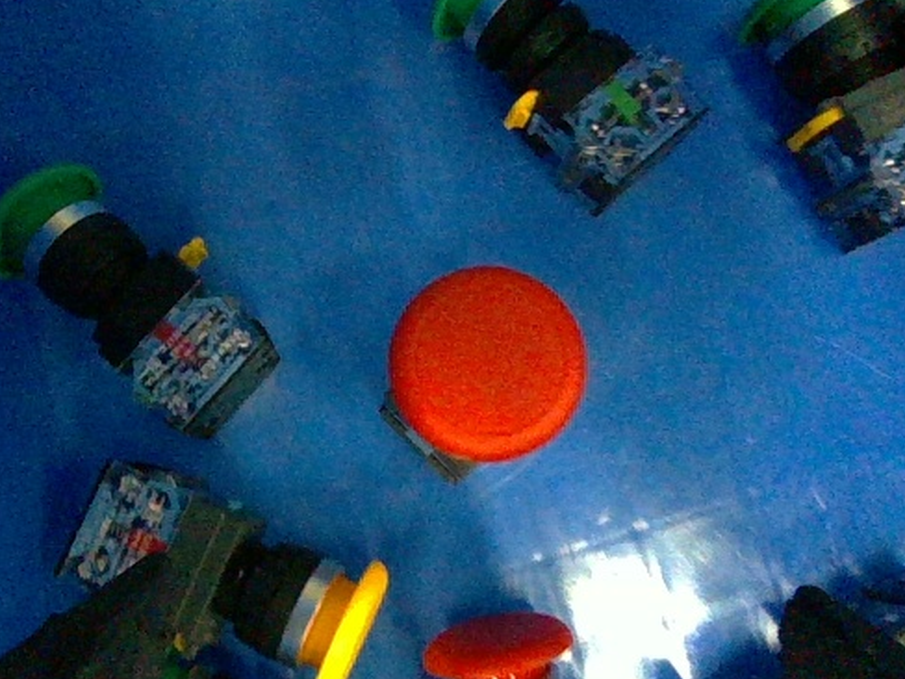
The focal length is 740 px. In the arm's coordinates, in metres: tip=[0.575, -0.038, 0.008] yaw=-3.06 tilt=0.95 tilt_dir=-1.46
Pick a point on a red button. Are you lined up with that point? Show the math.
Red button: pixel (494, 653)
Where the gripper would land, going straight down: (454, 658)
Gap right in the picture ≈ 0.009 m
Gap up in the picture ≈ 0.000 m
Picture right, in the arm's axes = (cos(yaw), sin(yaw)) = (cos(-3.06), sin(-3.06)) = (-0.997, -0.082)
Picture up, in the arm's axes = (-sin(yaw), cos(yaw)) = (0.082, -0.997)
Move = gap right * picture right + gap up * picture up = 0.009 * (-0.997, -0.082) + 0.000 * (0.082, -0.997) = (-0.009, -0.001) m
Target = tip + move = (0.575, -0.038) + (-0.009, -0.001) = (0.566, -0.039) m
Distance to move = sqrt((-0.009)^2 + (-0.001)^2) = 0.009 m
Lined up (within 0.02 m)? 0.009 < 0.02, so yes
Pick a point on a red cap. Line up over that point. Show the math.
Red cap: pixel (486, 351)
Where the gripper would land, going straight down: (454, 658)
Gap right in the picture ≈ 0.005 m
Gap up in the picture ≈ 0.048 m
Picture right, in the arm's axes = (cos(yaw), sin(yaw)) = (cos(-3.06), sin(-3.06)) = (-0.997, -0.082)
Picture up, in the arm's axes = (-sin(yaw), cos(yaw)) = (0.082, -0.997)
Move = gap right * picture right + gap up * picture up = 0.005 * (-0.997, -0.082) + 0.048 * (0.082, -0.997) = (-0.001, -0.048) m
Target = tip + move = (0.575, -0.038) + (-0.001, -0.048) = (0.574, -0.086) m
Distance to move = sqrt((-0.001)^2 + (-0.048)^2) = 0.048 m
Lined up already (within 0.02 m)? 0.048 >= 0.02, so no
